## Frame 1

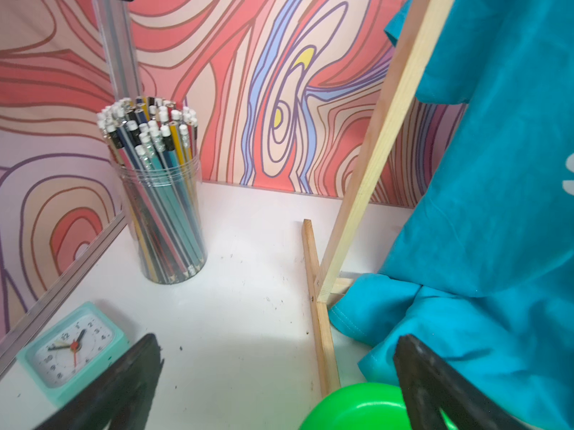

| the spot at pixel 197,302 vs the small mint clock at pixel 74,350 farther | The spot at pixel 197,302. |
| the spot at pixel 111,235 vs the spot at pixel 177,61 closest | The spot at pixel 111,235. |
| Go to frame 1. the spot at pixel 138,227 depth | 9.6 inches. |
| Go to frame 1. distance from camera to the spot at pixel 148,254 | 10.4 inches. |
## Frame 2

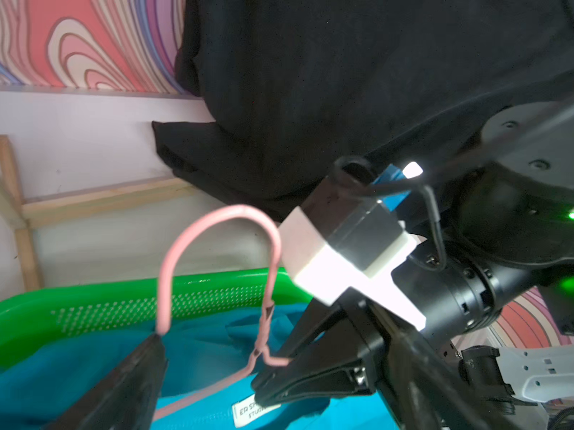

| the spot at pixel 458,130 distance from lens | 10.0 inches. |
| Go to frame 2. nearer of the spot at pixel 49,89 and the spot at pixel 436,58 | The spot at pixel 436,58. |
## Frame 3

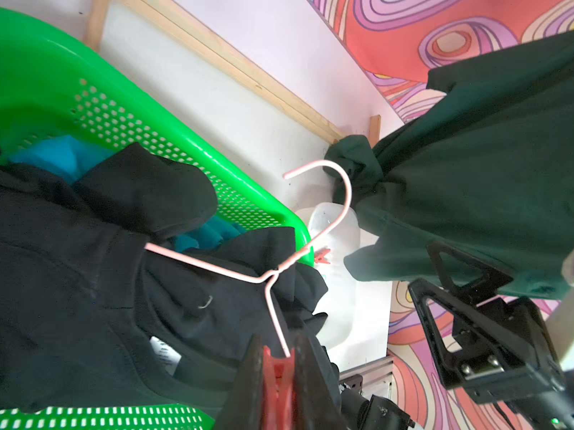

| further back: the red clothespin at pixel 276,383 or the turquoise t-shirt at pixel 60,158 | The turquoise t-shirt. |
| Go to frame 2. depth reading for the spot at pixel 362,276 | 4.0 inches. |
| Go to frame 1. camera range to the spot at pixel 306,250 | 14.3 inches. |
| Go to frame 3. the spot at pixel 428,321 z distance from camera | 8.8 inches. |
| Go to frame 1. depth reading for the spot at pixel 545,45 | 7.4 inches. |
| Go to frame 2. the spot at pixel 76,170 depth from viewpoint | 14.4 inches. |
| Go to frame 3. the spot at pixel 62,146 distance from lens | 6.8 inches. |
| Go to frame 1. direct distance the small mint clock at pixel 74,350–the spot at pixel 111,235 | 7.2 inches. |
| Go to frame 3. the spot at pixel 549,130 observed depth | 14.2 inches. |
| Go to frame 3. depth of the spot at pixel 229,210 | 12.1 inches. |
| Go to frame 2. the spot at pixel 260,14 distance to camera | 10.7 inches. |
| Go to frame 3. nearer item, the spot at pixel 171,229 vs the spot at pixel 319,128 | The spot at pixel 171,229. |
